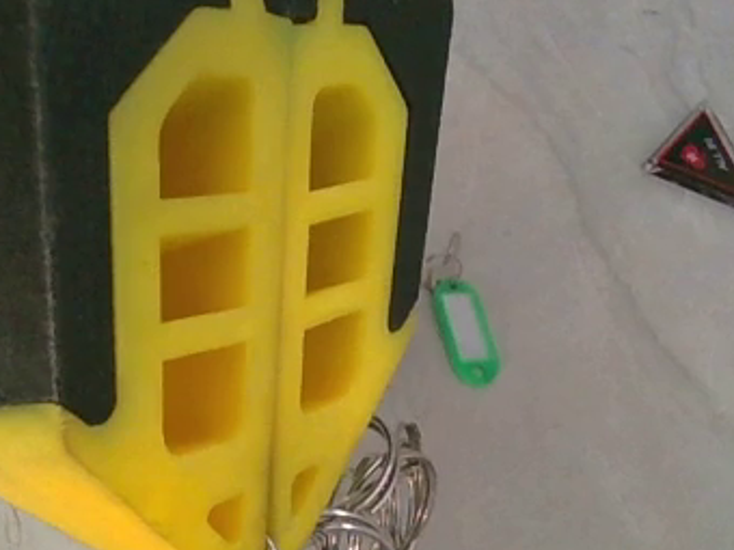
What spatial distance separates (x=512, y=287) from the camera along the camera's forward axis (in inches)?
15.17

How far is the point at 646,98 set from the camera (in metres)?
0.49

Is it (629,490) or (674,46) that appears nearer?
(629,490)

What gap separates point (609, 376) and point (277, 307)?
323 millimetres

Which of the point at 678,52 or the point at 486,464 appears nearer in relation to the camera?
the point at 486,464

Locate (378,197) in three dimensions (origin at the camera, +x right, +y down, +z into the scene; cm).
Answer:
(0.1, -0.8, 9.2)

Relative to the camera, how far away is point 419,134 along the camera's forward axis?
0.316ft

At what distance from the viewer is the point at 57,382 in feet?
0.21

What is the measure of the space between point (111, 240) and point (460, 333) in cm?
30.1

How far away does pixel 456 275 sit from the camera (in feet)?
1.24

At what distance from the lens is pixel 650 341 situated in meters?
0.40

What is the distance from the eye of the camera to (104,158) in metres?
0.06

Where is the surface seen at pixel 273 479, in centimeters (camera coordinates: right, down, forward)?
(-1.0, 2.2, 8.8)

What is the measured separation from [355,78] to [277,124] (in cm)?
1.2

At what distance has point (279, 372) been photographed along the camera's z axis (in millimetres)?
85

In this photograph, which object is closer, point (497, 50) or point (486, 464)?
point (486, 464)

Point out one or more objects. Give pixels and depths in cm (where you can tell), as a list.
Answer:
- green key [465,328]: 36.0 cm
- keyring [346,548]

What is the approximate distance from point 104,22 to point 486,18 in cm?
43.4
